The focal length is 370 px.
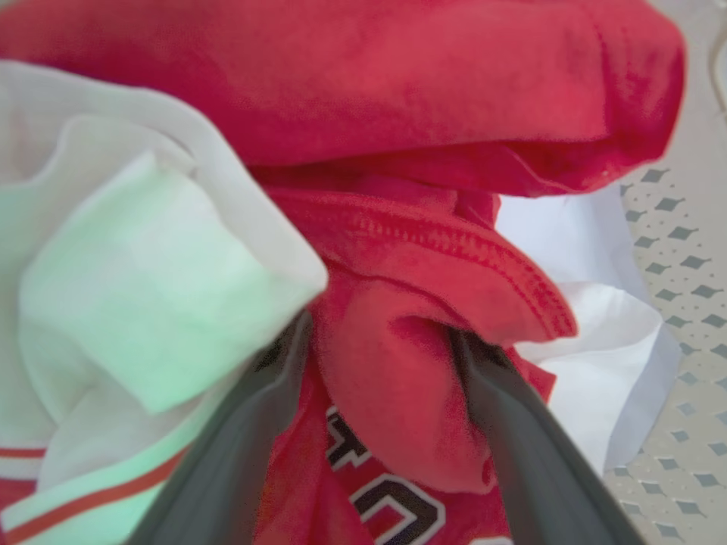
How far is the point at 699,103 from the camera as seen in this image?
0.117 meters

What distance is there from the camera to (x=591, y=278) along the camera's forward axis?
166mm

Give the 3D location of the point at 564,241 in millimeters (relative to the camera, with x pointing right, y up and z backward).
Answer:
(91, 14, -166)

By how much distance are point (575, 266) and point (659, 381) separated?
0.062 metres

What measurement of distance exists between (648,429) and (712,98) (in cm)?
13.1

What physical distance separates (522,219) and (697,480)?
0.394 feet

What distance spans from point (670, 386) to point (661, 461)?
3.2 centimetres

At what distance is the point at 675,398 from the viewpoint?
0.483 feet

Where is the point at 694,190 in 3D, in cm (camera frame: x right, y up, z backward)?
(12.0, 3.0, -12.9)

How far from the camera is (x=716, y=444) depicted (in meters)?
0.127

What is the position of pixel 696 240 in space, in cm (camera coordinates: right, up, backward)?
(12.5, 1.2, -13.3)

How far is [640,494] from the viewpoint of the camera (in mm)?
135

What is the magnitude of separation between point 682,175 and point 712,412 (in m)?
0.092

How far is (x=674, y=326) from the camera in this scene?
0.149 metres

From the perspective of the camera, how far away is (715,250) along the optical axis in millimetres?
129

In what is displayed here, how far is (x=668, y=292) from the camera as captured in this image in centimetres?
14.8

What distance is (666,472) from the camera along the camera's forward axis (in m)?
0.135

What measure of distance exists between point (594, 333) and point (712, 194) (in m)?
0.063
